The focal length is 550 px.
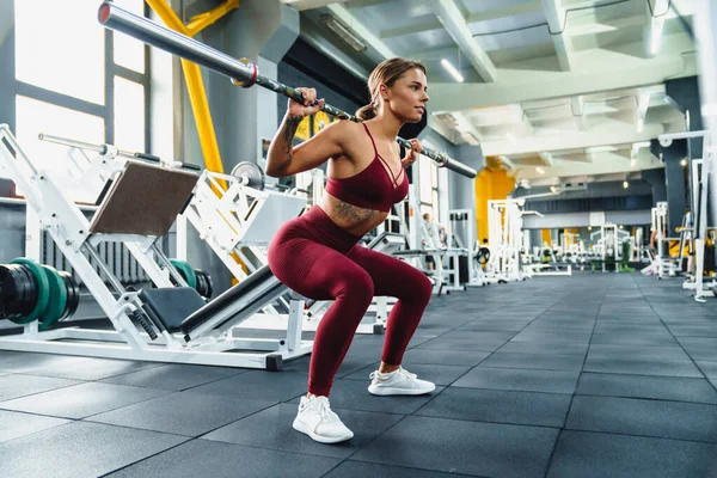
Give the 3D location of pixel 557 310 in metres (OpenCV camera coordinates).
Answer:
(1.84, 0.66, 5.10)

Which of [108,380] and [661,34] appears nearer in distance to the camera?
[108,380]

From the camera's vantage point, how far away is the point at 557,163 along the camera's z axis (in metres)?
17.6

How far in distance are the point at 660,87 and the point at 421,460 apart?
954 centimetres

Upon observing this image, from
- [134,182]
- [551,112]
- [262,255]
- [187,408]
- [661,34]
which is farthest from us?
[551,112]

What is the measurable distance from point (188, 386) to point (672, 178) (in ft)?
41.7

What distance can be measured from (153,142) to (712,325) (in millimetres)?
5215

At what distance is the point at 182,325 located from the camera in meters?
2.66

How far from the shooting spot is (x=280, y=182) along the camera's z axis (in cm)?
706

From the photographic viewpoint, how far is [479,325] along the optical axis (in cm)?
405

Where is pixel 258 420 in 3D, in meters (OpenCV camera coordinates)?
(-0.30, 0.55, 1.68)

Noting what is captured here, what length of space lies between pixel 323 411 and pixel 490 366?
4.02 feet

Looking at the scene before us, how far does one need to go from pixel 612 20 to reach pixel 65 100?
23.4 feet

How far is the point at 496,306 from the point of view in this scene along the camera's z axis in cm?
562

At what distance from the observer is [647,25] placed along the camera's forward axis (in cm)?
775

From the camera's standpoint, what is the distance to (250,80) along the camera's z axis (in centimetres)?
133

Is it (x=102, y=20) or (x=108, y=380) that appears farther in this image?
(x=108, y=380)

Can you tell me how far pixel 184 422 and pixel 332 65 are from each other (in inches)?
285

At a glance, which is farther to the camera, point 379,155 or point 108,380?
point 108,380

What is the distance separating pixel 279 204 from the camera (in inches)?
160

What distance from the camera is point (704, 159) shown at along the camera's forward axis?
192 inches

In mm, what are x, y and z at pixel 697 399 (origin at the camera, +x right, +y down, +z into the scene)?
(1127, 535, 1833)

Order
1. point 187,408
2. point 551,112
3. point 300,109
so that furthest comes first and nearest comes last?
point 551,112, point 187,408, point 300,109
